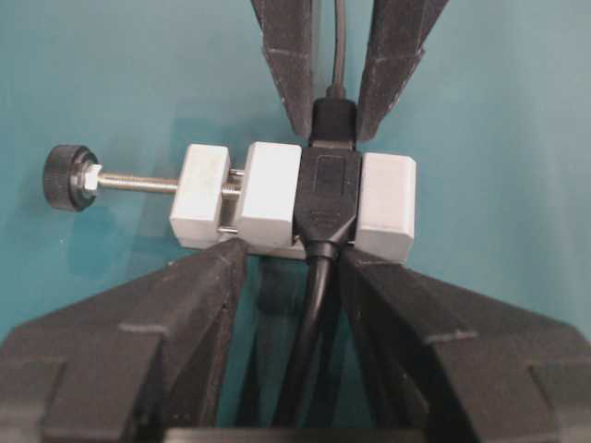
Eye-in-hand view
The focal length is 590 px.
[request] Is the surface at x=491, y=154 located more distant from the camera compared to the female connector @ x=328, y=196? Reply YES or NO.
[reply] YES.
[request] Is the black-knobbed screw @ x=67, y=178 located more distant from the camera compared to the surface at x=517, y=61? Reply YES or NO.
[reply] NO.
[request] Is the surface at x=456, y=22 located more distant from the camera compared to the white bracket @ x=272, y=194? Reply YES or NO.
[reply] YES.
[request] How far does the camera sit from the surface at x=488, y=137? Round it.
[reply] 19 cm.
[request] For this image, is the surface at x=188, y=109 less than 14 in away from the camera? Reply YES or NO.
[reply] YES.
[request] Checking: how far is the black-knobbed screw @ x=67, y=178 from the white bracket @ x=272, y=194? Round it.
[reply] 5 cm.
